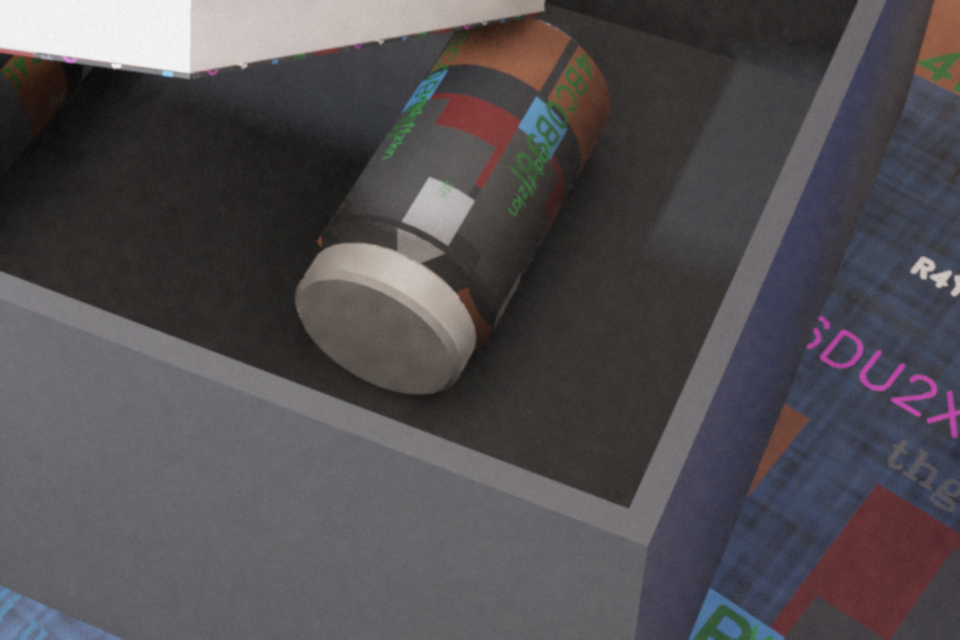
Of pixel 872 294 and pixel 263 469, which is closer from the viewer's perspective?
pixel 263 469

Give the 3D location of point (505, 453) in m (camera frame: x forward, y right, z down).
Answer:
(0.497, 0.008, 0.042)

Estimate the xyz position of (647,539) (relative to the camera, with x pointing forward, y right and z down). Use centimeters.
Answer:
(29.1, 3.1, 4.0)

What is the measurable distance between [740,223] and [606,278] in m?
0.053

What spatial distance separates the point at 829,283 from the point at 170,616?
0.776 feet

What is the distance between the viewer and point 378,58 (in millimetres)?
601

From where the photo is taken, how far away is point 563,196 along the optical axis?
1.710 ft

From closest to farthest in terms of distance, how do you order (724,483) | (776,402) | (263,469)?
(263,469)
(724,483)
(776,402)

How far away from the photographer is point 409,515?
0.322m

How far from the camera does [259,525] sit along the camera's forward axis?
35.8 cm

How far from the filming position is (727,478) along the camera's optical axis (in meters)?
0.402

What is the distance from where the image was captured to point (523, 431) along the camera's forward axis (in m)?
0.502

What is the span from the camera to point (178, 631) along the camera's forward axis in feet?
1.438

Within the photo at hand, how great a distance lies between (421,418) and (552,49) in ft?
0.418

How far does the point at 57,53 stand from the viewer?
36.4 cm

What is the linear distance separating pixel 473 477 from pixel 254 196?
28.3cm

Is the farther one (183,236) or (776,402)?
(183,236)
